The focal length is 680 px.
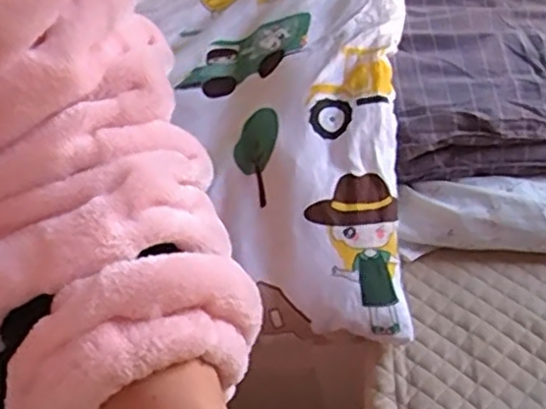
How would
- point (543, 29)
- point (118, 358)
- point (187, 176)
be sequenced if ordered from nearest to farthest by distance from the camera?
1. point (118, 358)
2. point (187, 176)
3. point (543, 29)

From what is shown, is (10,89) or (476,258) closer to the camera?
(10,89)

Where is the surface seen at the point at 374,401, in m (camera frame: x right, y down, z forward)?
(0.108, 0.210, 0.713)

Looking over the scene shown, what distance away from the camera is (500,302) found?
0.760 m

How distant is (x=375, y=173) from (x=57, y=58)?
0.547 metres

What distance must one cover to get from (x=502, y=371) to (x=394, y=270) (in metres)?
0.160

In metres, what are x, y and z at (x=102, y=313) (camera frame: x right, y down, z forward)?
(-0.056, 0.037, 0.243)

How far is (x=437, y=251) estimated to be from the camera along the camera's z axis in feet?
2.659

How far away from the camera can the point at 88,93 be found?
27.8 centimetres

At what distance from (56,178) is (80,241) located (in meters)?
0.029

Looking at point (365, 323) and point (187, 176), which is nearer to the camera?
point (187, 176)

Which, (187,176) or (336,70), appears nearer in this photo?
(187,176)

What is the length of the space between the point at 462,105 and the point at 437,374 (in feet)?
1.101

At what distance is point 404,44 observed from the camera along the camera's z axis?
0.931 m

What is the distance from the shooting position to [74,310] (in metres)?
0.245

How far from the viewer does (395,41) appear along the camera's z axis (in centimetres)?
87.7

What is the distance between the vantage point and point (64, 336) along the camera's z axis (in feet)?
0.803

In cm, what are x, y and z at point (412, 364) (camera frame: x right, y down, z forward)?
(15.3, 17.6, 73.0)

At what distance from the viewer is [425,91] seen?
0.846m

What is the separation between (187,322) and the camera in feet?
0.827

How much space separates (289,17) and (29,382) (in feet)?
2.638

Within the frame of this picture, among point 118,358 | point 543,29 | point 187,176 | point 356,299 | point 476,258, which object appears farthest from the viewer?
point 543,29

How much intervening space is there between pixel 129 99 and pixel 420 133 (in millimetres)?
586
